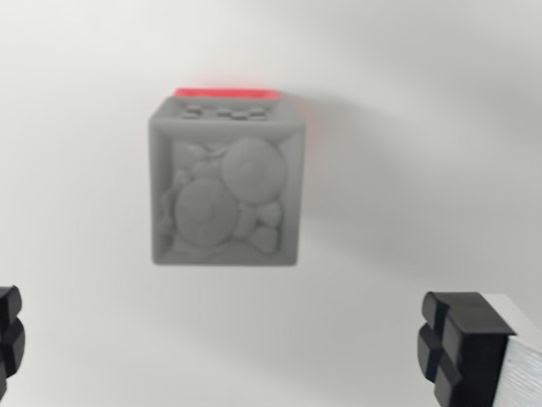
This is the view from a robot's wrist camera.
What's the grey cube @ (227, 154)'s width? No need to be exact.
Approximately 5 centimetres.
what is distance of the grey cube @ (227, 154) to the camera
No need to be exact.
Close to 18 centimetres.
